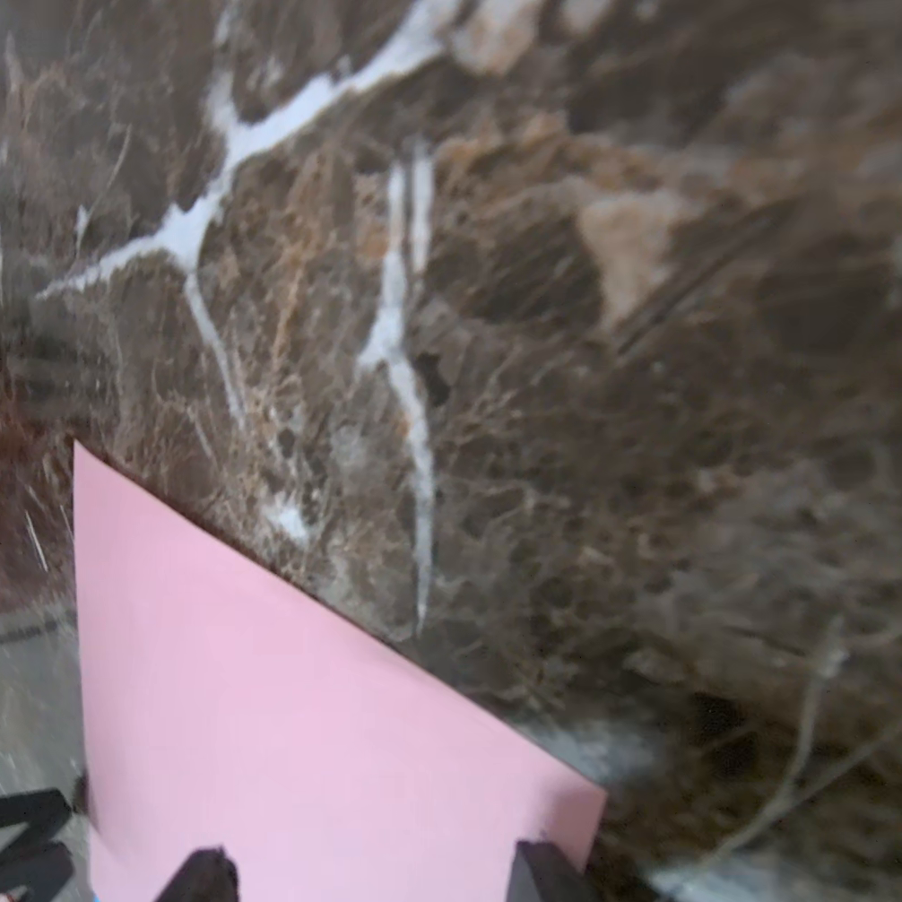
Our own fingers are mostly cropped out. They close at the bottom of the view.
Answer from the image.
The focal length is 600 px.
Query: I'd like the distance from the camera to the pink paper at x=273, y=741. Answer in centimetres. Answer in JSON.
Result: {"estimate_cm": 14.5}
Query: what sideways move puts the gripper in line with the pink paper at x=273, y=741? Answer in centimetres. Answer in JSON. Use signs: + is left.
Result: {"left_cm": 2.5}
